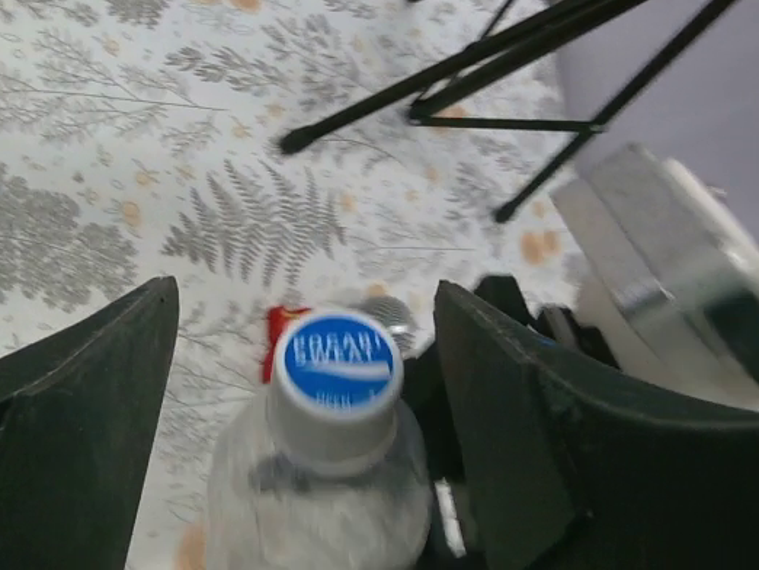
the blue-labelled bottle near (317,486) lateral offset (mm) ... right: 3
